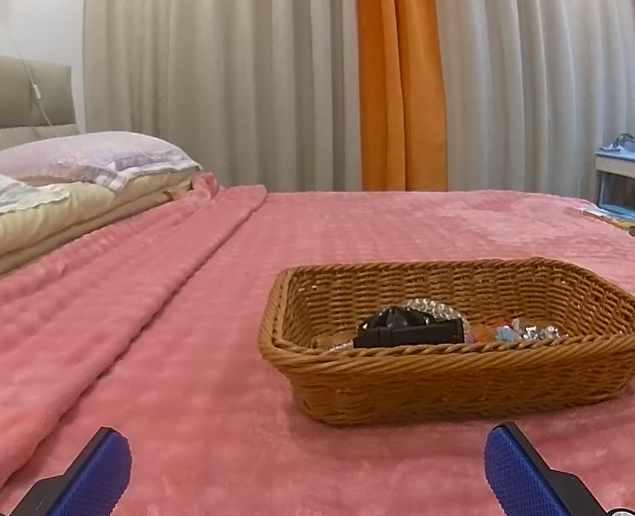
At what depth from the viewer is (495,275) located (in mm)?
396

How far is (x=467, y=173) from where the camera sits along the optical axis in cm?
207.1

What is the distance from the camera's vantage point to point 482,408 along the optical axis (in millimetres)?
255

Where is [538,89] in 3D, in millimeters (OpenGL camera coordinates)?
(1107, 874, -1941)

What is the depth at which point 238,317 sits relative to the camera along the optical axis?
0.438m

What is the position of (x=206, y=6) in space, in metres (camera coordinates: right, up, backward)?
(-0.518, 1.228, -1.862)

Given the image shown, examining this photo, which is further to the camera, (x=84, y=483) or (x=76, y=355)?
(x=76, y=355)

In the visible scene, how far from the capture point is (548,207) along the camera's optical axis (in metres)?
1.160

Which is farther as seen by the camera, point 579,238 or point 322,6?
point 322,6

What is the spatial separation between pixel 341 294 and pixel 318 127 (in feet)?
5.633

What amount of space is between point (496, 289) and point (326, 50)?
1.815 m

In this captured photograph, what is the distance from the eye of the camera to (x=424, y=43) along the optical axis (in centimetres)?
192.1

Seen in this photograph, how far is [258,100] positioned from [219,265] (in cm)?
155.8

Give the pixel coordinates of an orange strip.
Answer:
[407,30]

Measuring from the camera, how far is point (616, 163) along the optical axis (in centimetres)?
180.0

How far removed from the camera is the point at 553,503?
0.215ft

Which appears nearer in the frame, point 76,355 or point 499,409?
point 499,409

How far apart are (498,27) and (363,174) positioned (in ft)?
3.480
